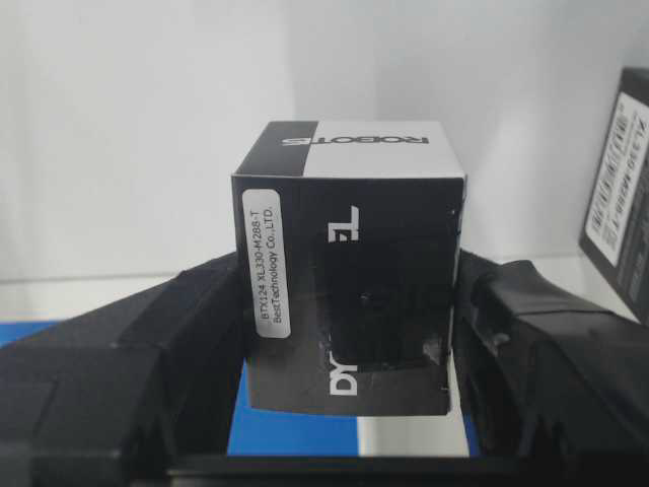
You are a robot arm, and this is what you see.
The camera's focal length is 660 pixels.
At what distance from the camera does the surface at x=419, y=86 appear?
20 centimeters.
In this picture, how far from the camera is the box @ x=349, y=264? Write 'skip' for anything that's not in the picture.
13 centimeters.
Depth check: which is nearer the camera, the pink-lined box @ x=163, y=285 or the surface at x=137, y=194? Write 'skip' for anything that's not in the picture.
skip
